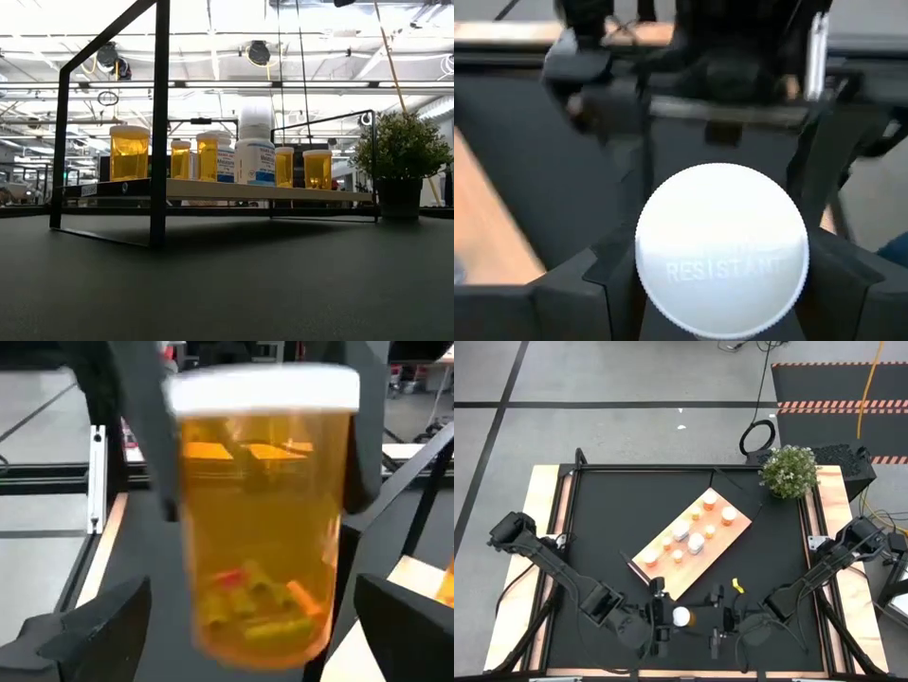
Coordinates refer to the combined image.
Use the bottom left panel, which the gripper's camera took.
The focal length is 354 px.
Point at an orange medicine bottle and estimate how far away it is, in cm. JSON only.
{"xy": [266, 536], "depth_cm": 8.3}
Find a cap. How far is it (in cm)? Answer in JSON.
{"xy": [262, 391], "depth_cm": 7.0}
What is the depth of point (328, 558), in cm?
9.0
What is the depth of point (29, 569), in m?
1.762
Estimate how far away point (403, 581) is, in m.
0.322
